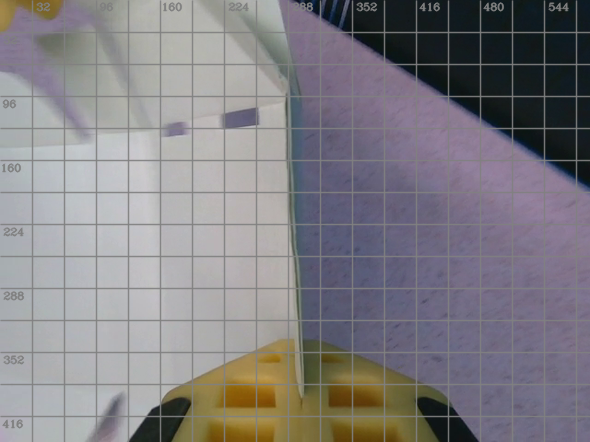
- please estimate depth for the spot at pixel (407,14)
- 17.6 inches
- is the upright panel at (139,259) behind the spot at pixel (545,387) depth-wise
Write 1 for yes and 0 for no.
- 0
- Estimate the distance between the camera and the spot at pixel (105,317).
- 6.8 inches
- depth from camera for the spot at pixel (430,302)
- 12.1 inches
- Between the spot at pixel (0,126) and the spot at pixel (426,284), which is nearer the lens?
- the spot at pixel (0,126)
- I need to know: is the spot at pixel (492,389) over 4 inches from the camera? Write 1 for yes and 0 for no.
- 1
